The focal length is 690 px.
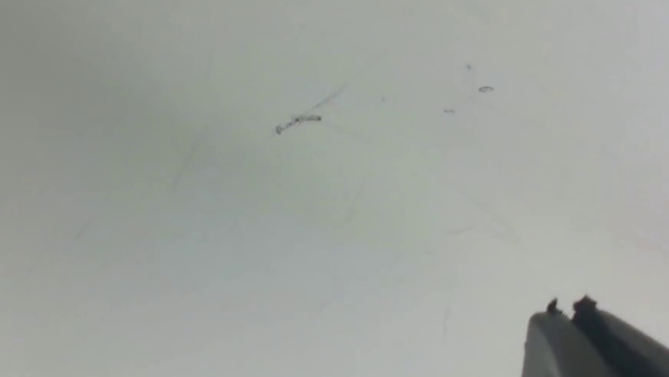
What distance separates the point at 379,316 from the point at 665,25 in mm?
131

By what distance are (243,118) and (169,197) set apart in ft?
0.126

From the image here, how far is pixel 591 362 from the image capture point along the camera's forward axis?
9.5 cm

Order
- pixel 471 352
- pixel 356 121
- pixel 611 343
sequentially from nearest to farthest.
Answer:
pixel 611 343 < pixel 471 352 < pixel 356 121

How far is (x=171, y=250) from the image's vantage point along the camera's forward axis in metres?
0.238

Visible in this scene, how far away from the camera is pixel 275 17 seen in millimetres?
251

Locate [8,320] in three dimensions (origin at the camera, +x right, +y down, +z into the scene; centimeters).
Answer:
(-11.6, 4.7, 24.2)

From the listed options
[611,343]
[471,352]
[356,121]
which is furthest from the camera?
[356,121]

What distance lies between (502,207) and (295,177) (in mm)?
69

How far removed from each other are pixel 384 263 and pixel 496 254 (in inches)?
1.39

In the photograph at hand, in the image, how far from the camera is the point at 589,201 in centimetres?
22.3

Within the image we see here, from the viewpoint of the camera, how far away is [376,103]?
239 millimetres

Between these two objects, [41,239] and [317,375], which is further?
[41,239]

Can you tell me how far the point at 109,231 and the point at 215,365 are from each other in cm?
6.1

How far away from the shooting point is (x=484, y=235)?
22.5cm

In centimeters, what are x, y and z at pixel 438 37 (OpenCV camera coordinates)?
(3.6, -5.1, 24.0)

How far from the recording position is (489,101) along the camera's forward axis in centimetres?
23.4

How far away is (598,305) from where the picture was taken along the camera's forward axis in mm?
216

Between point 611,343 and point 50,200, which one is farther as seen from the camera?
point 50,200

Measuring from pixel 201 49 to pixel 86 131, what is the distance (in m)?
0.052

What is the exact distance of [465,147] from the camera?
23.2 cm

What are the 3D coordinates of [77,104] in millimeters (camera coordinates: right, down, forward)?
(-96, -31, 255)
